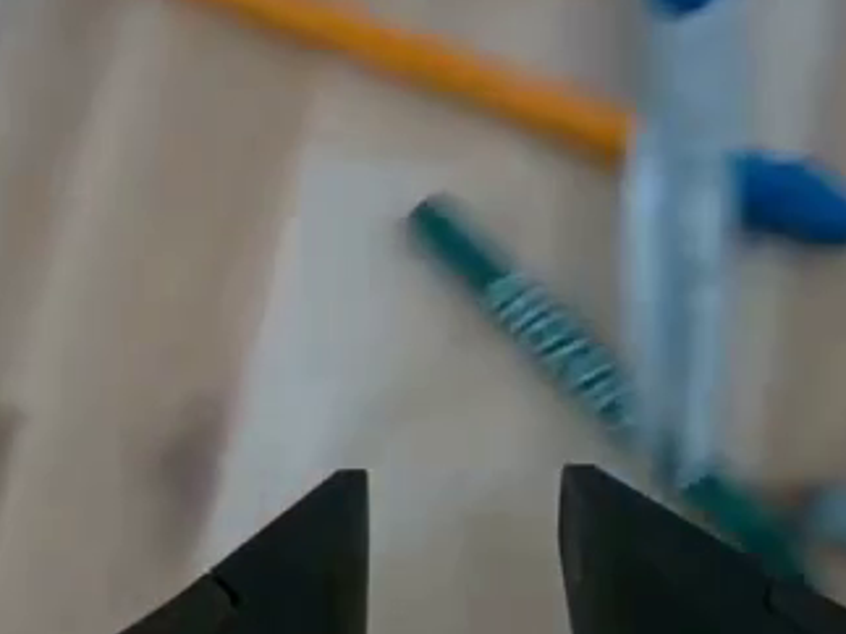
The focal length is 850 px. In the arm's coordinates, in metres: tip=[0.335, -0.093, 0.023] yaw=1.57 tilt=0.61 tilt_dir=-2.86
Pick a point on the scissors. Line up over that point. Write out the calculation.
Scissors: at (700, 174)
Where the gripper would land: (490, 522)
Offset right in the picture ≈ 0.035 m
Offset up in the picture ≈ 0.052 m
Picture right, in the arm's axes = (cos(yaw), sin(yaw)) = (cos(1.57), sin(1.57)) = (0.001, 1.000)
Picture up, in the arm's axes = (-sin(yaw), cos(yaw)) = (-1.000, 0.001)
Move = offset right · picture right + offset up · picture up = 0.035 · (0.001, 1.000) + 0.052 · (-1.000, 0.001) = (-0.052, 0.035) m
Target = tip + move = (0.335, -0.093) + (-0.052, 0.035) = (0.283, -0.058) m
Length of the move = √((-0.052)² + 0.035²) = 0.063 m
Already lined up (within 0.02 m)? 0.063 ≥ 0.02, so no
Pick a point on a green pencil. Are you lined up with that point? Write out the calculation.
Green pencil: at (522, 315)
Where the gripper would land: (490, 522)
Offset right in the picture ≈ 0.007 m
Offset up in the picture ≈ 0.033 m
Picture right, in the arm's axes = (cos(yaw), sin(yaw)) = (cos(1.57), sin(1.57)) = (0.001, 1.000)
Picture up, in the arm's axes = (-sin(yaw), cos(yaw)) = (-1.000, 0.001)
Move = offset right · picture right + offset up · picture up = 0.007 · (0.001, 1.000) + 0.033 · (-1.000, 0.001) = (-0.033, 0.007) m
Target = tip + move = (0.335, -0.093) + (-0.033, 0.007) = (0.302, -0.086) m
Length of the move = √((-0.033)² + 0.007²) = 0.034 m
Lined up (within 0.02 m)? 0.034 ≥ 0.02, so no
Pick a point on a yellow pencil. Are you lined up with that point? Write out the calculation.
Yellow pencil: at (310, 19)
Where the gripper would land: (490, 522)
Offset right in the picture ≈ -0.031 m
Offset up in the picture ≈ 0.093 m
Picture right, in the arm's axes = (cos(yaw), sin(yaw)) = (cos(1.57), sin(1.57)) = (0.001, 1.000)
Picture up, in the arm's axes = (-sin(yaw), cos(yaw)) = (-1.000, 0.001)
Move = offset right · picture right + offset up · picture up = -0.031 · (0.001, 1.000) + 0.093 · (-1.000, 0.001) = (-0.093, -0.031) m
Target = tip + move = (0.335, -0.093) + (-0.093, -0.031) = (0.242, -0.124) m
Length of the move = √((-0.093)² + (-0.031)²) = 0.098 m
Lined up (within 0.02 m)? 0.098 ≥ 0.02, so no
